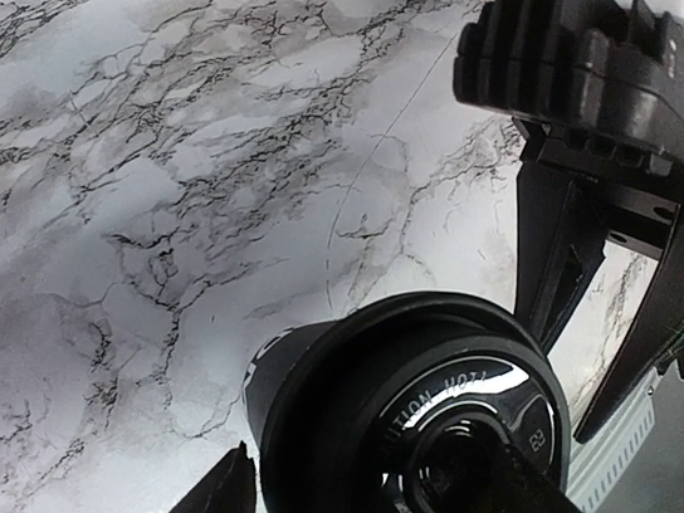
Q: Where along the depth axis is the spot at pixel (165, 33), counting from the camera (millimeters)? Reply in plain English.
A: The z-distance from the camera to the spot at pixel (165, 33) is 190mm.
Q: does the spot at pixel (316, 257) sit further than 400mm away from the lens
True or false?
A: false
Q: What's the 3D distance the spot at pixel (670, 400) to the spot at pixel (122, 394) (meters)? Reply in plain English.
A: The segment joining the spot at pixel (670, 400) and the spot at pixel (122, 394) has a length of 0.513m.
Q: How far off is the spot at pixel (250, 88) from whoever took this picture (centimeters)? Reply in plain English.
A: In camera coordinates, the spot at pixel (250, 88) has a depth of 20.6cm.
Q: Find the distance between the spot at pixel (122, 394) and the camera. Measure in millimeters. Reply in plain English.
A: Seen from the camera, the spot at pixel (122, 394) lies at a depth of 169mm.
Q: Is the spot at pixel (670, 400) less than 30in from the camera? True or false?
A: true
